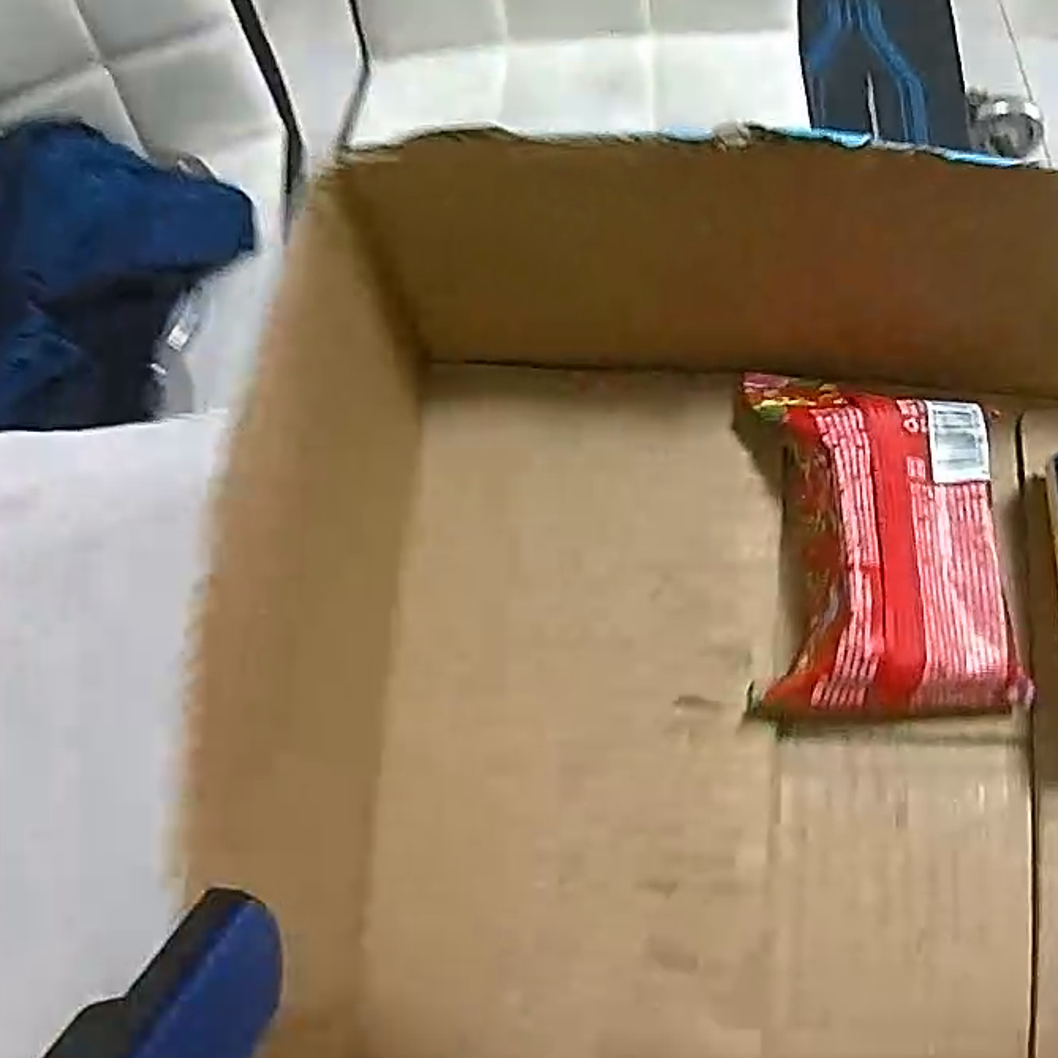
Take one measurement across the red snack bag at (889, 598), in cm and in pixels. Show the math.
Real size ~ 8.8 cm
Endpoints: (882, 396), (894, 716)
Size in pixels = sqrt((894 - 882)**2 + (716 - 396)**2) = 320 px
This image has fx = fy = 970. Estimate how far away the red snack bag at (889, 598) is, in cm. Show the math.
Depth = focal length * real size / size in pixels = 970 * 8.8 / 320 = 26.7 cm
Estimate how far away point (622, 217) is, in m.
0.222
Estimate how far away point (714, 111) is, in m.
0.702
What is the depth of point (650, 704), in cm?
26.4
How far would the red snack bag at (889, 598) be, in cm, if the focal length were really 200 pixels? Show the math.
Depth = focal length * real size / size in pixels = 200 * 8.8 / 320 = 5.5 cm
